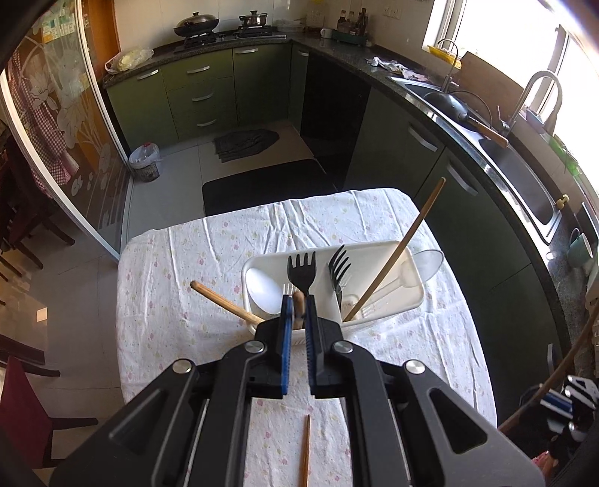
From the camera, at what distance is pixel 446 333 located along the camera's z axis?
30.5cm

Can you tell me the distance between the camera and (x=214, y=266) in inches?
13.46

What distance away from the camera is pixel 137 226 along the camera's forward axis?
1.206m

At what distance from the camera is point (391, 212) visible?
42.1 centimetres

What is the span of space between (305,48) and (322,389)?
4.997 ft

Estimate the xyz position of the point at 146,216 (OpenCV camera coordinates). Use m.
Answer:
(-0.975, -0.193, 1.246)

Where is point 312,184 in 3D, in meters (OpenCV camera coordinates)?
(0.093, -0.383, 1.393)

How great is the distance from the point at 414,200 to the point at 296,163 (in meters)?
0.958

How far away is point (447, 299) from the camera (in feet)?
1.102

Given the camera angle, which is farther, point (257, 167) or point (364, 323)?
point (257, 167)

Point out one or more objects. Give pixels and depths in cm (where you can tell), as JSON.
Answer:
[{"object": "chopstick", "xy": [298, 299], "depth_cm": 12.6}, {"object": "clothed table", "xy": [179, 299], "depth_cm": 30.8}, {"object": "white utensil bin", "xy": [389, 299]}]

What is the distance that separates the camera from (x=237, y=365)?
0.225ft

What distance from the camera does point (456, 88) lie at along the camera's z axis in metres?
0.688

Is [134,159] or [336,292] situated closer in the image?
[336,292]

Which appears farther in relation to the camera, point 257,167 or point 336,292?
point 257,167

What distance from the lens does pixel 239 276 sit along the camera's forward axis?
337 mm

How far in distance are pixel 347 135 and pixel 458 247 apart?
28.43 inches

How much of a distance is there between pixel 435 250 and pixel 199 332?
0.428m
